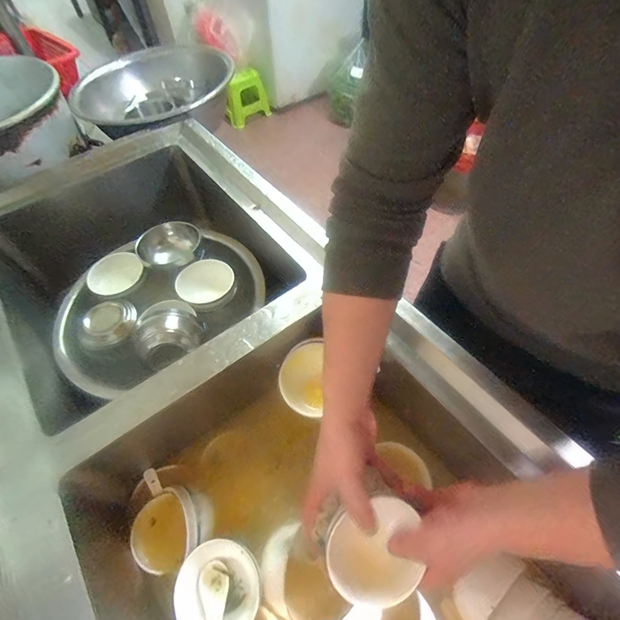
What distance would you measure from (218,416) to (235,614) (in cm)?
25.9

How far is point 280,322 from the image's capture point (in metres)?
0.51

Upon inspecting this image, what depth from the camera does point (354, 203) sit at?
37.6 centimetres

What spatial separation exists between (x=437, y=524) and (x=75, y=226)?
864 millimetres

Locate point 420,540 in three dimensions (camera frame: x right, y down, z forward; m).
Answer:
(0.118, 0.246, 0.379)

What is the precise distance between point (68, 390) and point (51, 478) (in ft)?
0.79

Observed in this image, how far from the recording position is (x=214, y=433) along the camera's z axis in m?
0.58

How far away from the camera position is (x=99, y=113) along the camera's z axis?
0.96 meters

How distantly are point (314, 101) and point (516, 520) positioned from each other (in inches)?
106.58

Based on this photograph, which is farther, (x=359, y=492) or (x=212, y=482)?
(x=212, y=482)

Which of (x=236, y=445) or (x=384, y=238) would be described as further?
(x=236, y=445)

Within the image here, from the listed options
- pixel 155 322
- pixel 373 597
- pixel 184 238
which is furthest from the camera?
pixel 184 238

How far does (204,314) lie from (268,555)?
0.39 metres

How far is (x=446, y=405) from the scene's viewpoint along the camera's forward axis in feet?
1.62

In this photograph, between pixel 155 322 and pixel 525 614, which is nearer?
pixel 525 614

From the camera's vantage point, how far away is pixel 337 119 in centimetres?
227.5

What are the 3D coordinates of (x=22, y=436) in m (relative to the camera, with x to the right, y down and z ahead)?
(-0.366, 0.161, 0.453)

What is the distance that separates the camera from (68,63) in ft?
3.45

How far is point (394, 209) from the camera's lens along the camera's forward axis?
377 mm

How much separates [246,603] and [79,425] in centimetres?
31.5

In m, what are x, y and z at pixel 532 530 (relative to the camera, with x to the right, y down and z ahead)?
(0.194, 0.192, 0.310)

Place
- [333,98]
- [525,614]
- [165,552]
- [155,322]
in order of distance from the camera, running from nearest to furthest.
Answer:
[525,614] < [165,552] < [155,322] < [333,98]

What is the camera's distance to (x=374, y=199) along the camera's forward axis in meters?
0.38
